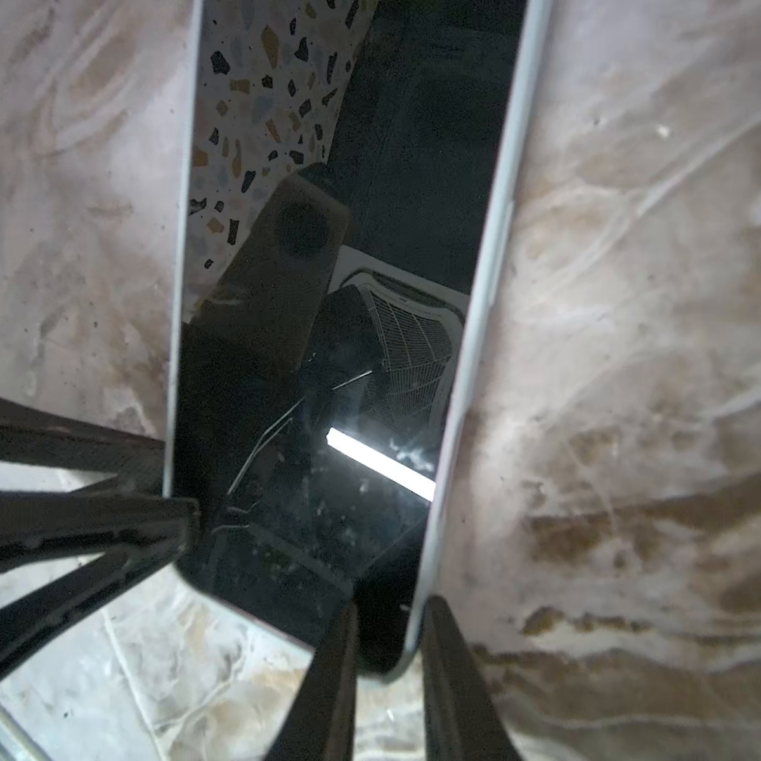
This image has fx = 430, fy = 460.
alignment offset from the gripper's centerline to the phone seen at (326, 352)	0.014 meters left and 0.047 meters up.
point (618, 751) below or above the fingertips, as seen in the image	Below.
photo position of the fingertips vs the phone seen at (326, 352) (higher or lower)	Lower.
